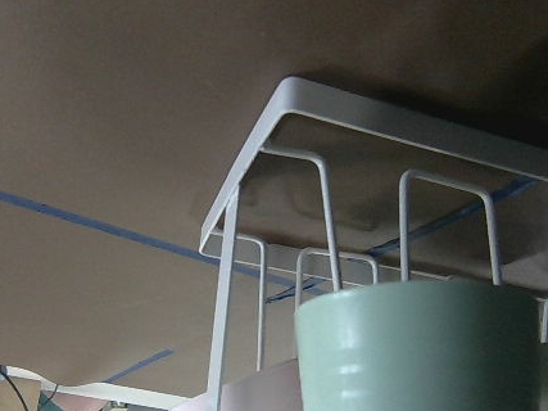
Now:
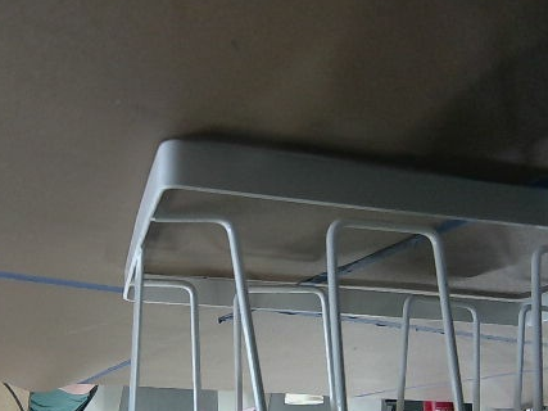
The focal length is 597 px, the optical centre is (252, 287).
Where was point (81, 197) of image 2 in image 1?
[196, 134]
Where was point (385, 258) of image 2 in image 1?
[434, 232]
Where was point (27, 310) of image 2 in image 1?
[95, 271]
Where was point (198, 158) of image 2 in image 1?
[313, 91]
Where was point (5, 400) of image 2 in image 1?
[15, 410]
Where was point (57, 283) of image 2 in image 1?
[135, 238]
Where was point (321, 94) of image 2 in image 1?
[422, 40]
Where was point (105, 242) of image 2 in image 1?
[197, 189]
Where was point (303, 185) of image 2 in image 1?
[392, 125]
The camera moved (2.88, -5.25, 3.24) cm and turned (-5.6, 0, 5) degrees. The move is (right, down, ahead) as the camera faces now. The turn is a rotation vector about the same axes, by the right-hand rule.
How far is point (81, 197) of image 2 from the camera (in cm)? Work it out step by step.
Match in image 1: (196, 134)
Lens distortion: small
Corrected for the turn = (196, 134) rotated by (5.6, 0, -5) degrees = (178, 76)
Disparity in y = 76 − 197 = -121 px
Pixels from centre = 76 − 287 = -211 px
Depth = (focal length × move down − pixels from centre × move ahead) / disparity = (597 × (-5.25) − (-211) × 3.24) / (-121) = (-3134.25 − (-683.64)) / (-121) = -2450.61 / (-121) = 20.3 cm
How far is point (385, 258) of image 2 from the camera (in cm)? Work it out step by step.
Match in image 1: (434, 232)
Lens distortion: small
Corrected for the turn = (434, 232) rotated by (5.6, 0, -5) degrees = (429, 156)
Disparity in y = 156 − 258 = -102 px
Pixels from centre = 156 − 287 = -131 px
Depth = (focal length × move down − pixels from centre × move ahead) / disparity = (597 × (-5.25) − (-131) × 3.24) / (-102) = (-3134.25 − (-424.44)) / (-102) = -2709.81 / (-102) = 26.6 cm
